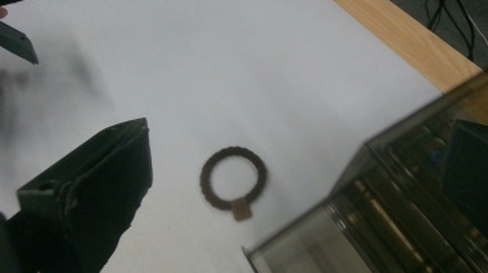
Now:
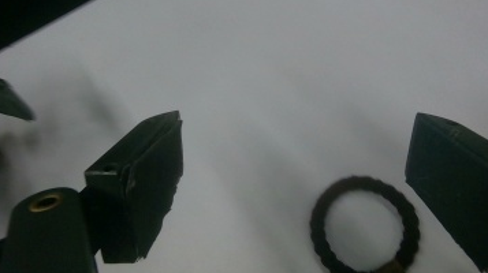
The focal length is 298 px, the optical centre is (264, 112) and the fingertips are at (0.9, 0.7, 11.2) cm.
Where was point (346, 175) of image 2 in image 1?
[230, 146]
